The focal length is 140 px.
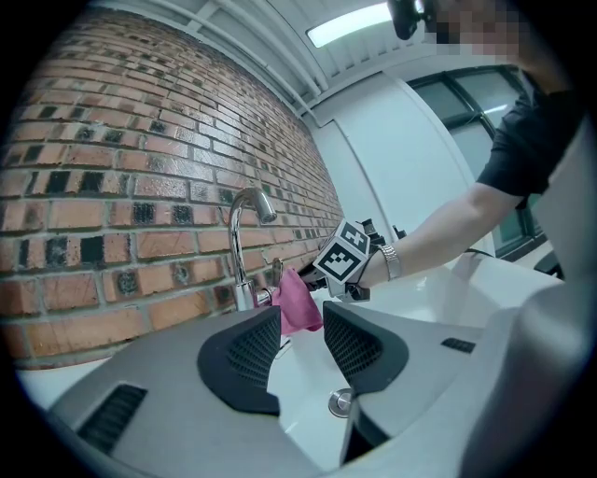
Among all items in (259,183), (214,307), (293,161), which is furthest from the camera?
(293,161)

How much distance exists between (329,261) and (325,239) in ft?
2.031

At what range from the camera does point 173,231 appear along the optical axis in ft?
0.735

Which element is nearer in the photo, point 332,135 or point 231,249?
point 231,249

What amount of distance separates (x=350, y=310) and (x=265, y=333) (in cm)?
6.2

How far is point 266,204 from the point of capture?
0.176 metres

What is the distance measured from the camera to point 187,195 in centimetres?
26.1

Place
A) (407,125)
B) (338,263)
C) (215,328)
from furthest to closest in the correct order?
(407,125), (338,263), (215,328)

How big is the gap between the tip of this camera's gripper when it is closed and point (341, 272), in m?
0.127

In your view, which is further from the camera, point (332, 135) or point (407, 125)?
point (332, 135)

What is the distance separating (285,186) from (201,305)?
1.880 feet

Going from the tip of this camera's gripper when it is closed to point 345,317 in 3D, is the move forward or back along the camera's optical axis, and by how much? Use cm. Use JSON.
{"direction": "back", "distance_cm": 2.5}

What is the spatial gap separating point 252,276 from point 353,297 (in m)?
0.252

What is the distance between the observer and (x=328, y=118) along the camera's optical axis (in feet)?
4.870

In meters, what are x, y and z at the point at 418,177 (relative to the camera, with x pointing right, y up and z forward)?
(1.167, 0.585, 1.087)

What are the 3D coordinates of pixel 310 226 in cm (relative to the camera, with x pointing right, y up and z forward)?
(5.1, 5.5, 72.3)

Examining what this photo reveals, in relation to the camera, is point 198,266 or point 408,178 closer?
point 198,266

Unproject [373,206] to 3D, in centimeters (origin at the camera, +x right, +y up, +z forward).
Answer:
(75.2, 31.0, 133.1)

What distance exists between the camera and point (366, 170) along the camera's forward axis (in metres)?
1.327

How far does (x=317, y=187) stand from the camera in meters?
1.027

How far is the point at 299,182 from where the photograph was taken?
31.07 inches

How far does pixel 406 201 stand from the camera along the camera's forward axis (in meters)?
1.165

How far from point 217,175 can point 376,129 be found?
1.743m

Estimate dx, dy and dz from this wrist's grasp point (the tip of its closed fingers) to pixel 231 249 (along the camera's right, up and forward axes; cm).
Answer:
(-14.0, 2.9, 14.4)

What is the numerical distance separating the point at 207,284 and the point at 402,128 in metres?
2.009

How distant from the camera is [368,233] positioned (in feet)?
2.953

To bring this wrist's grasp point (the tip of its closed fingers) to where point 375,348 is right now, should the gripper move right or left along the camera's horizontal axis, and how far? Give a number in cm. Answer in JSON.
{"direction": "right", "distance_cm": 3.2}
